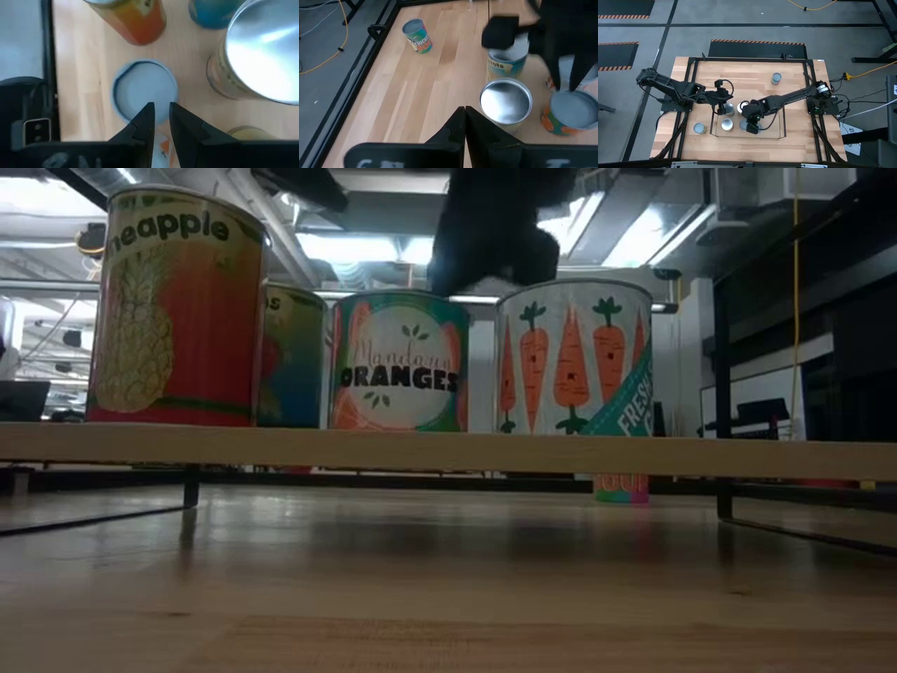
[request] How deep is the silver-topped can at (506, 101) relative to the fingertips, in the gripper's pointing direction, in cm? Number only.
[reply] 8.8
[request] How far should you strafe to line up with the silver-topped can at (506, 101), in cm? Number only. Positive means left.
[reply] -6.6
